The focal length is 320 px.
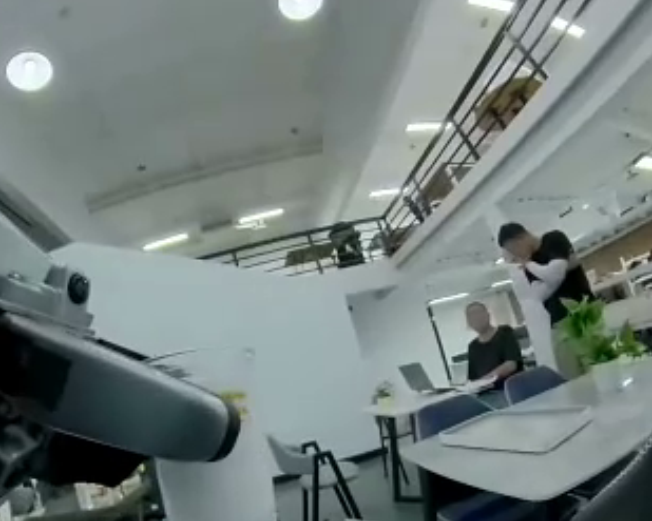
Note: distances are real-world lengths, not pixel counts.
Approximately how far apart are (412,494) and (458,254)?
4.88 meters

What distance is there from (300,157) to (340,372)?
17.437 ft

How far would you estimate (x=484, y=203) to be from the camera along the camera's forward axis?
394.2 centimetres

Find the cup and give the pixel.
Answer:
[222,509]

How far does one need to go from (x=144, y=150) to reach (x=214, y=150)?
1.40 metres

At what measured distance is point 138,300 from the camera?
3.26 m

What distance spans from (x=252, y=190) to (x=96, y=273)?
497.3 cm

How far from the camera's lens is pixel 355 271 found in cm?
585.6

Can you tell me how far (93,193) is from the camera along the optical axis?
5.64m

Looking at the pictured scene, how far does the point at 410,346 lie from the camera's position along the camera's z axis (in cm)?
669.7

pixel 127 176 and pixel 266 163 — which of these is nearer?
pixel 127 176

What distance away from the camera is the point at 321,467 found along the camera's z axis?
1.76 m

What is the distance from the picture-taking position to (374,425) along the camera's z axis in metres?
3.59

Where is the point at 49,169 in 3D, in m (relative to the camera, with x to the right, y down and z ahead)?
(-4.587, -2.001, 4.434)

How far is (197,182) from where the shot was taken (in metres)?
6.77

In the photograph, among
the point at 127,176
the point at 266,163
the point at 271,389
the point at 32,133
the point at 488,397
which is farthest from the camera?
the point at 266,163

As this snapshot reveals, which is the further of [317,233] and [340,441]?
[317,233]

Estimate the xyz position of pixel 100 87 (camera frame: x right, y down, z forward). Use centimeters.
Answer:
(-308.7, -289.9, 406.9)
